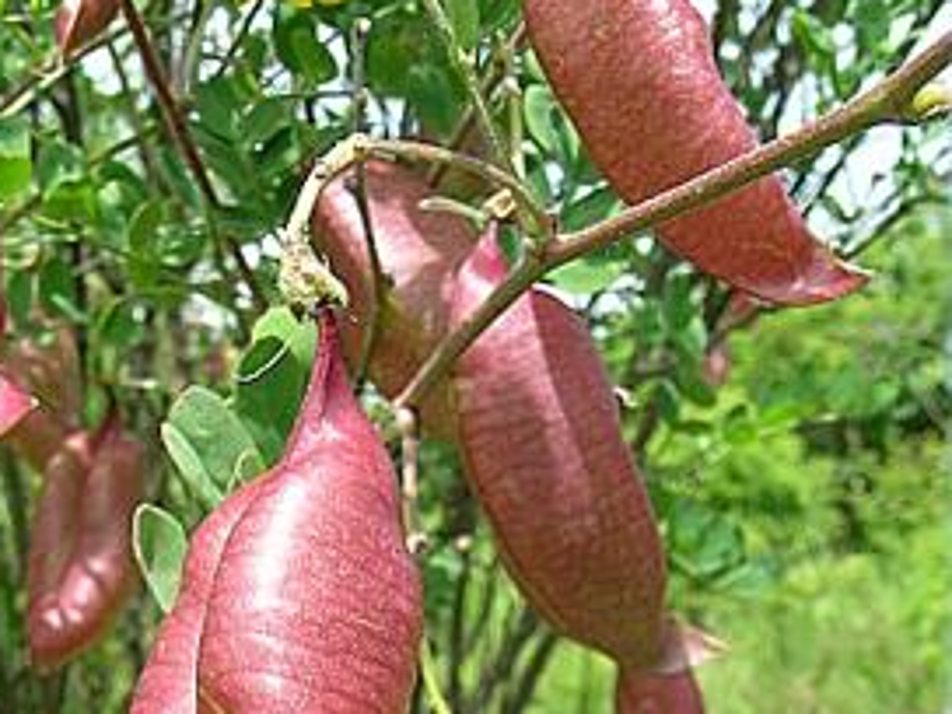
- How far is the green leaf located at (274, 376) to the small green leaflet located at (159, 551)?
- About 0.9 in.
- Determine whether point (260, 127) is positioned farther from the camera than the small green leaflet located at (159, 551). (yes/no)
- yes
- What's the camera depth reading for the green leaf located at (274, 376)?
- Close to 10.5 in.
